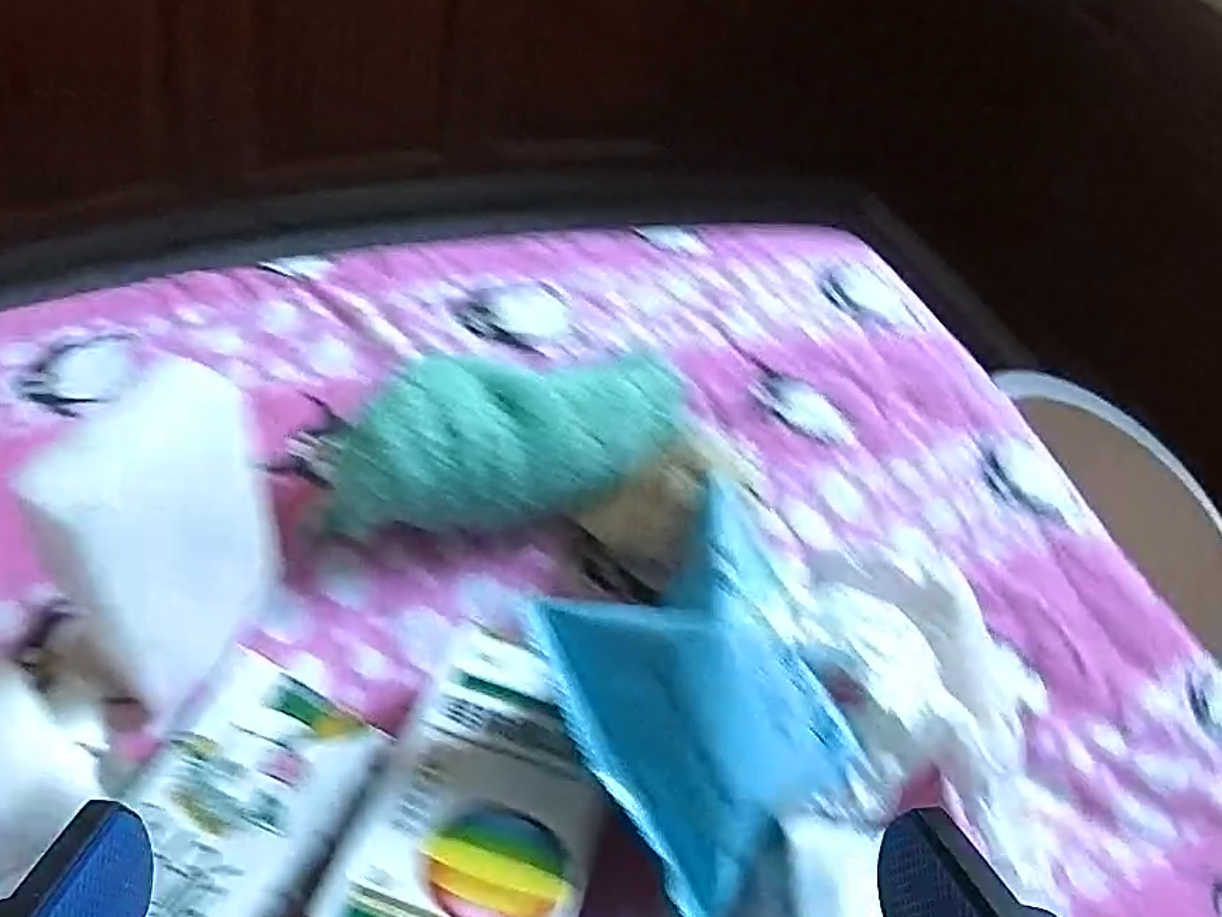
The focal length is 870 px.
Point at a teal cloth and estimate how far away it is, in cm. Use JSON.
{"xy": [468, 442], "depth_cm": 26.6}
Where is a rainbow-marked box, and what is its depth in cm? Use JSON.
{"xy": [444, 902], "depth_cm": 17.9}
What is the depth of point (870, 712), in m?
0.23
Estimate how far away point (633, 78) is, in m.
1.23
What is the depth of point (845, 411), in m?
0.36
